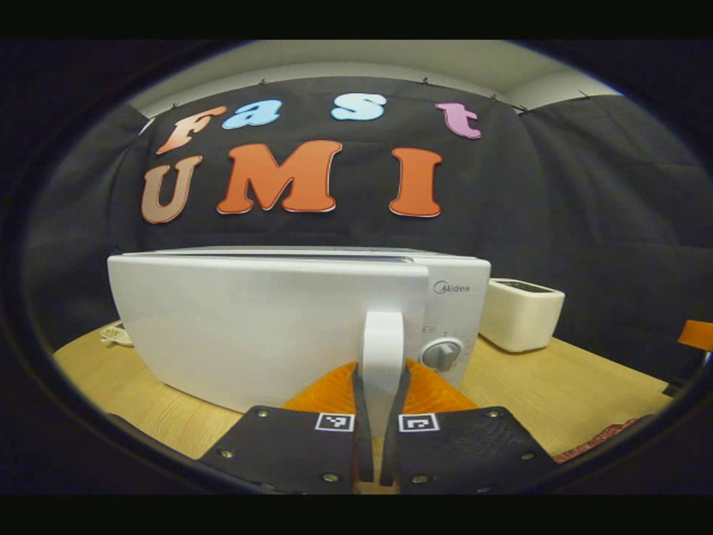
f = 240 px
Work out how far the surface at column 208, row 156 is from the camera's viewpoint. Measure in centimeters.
Approximately 62 centimeters
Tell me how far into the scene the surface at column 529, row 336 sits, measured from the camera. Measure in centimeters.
Approximately 29 centimeters
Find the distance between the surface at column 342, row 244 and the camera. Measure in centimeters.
Approximately 65 centimeters
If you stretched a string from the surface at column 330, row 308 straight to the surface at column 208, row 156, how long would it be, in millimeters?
Approximately 845 millimeters
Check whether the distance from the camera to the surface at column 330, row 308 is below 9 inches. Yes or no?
Yes
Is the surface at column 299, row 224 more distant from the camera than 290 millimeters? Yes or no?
Yes
